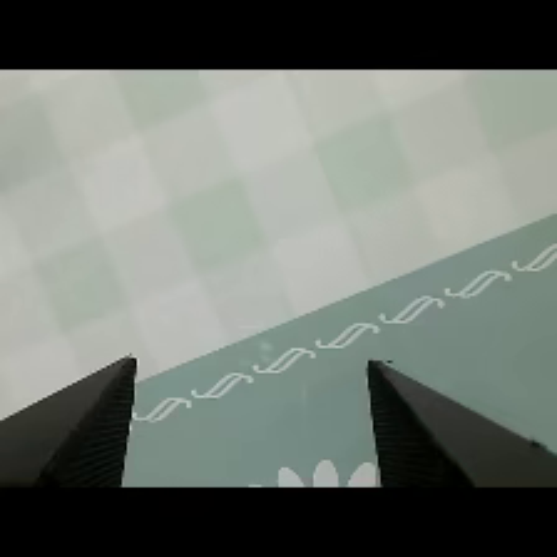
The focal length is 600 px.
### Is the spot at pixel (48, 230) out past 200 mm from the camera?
Yes.

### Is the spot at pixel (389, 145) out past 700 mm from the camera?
No.

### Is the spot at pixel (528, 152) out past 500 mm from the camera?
No.

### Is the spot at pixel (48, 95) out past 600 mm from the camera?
No.

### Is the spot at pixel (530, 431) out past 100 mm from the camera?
Yes.

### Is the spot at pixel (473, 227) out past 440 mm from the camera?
No.

